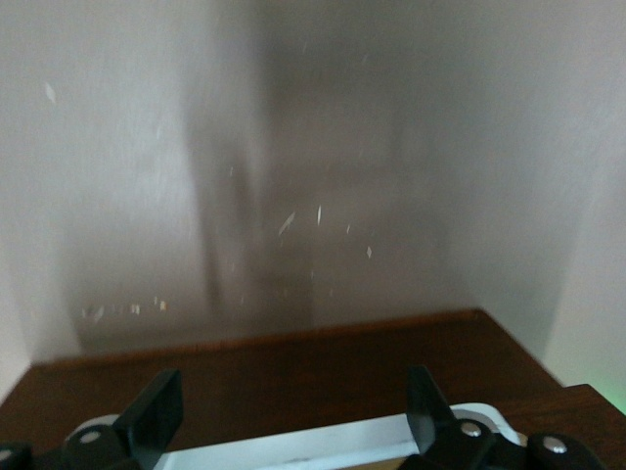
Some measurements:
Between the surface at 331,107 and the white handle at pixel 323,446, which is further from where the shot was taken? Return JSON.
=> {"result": "surface at 331,107"}
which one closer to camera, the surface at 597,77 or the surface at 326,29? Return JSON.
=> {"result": "surface at 326,29"}
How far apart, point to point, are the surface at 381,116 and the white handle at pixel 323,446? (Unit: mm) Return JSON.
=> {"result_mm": 195}
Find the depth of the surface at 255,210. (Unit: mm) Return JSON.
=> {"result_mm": 253}
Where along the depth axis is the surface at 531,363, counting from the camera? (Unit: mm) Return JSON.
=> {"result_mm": 254}
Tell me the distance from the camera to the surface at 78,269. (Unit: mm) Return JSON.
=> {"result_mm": 246}
